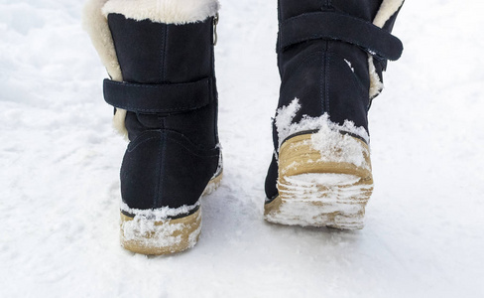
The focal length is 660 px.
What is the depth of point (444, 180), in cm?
86.8
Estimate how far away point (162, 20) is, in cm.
63.7
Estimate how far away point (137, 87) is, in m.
0.657
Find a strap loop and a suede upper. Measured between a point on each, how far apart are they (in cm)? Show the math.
Strap loop: at (340, 33), depth ~ 64.1 cm
Suede upper: at (166, 109), depth ~ 66.2 cm
Difference in the image plane ~ 18.8 cm
Depth difference = 66.2 - 64.1 = 2.1 cm
Distance = sqrt(difference in the image plane**2 + depth difference**2) = sqrt(18.8**2 + 2.1**2) = 18.9 cm
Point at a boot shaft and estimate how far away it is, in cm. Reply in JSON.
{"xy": [163, 50], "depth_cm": 64.9}
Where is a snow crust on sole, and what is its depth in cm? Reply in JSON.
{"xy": [319, 186], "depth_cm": 59.9}
